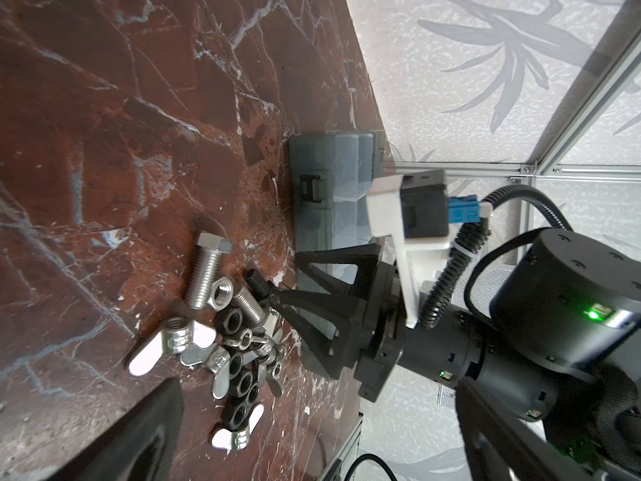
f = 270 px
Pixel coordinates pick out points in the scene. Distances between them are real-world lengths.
Operator: Please estimate how far the point at (245, 382) lies from the point at (599, 273). Round it. Write numbers in words.
Robot: Twenty-seven centimetres.
Operator: Checking: how far is the point at (570, 110) from the point at (426, 459)? Round it. Write numbers in words.
Robot: Eighty-six centimetres.
Operator: What distance is the point at (426, 459) from the camera at? Round it. Write numbers in words.
Robot: Seventy-four centimetres.
Operator: For this image, determine the depth of the point at (500, 454). Round it. Write numbers in words.
Robot: Seven centimetres.
Operator: How far is the point at (452, 77) from where the picture was taken? Round it. Write numbers in words.
Robot: Fifty-two centimetres.
Operator: Is the point at (570, 110) nearer to the camera than the point at (599, 273), or the other way round?
Robot: The point at (599, 273).
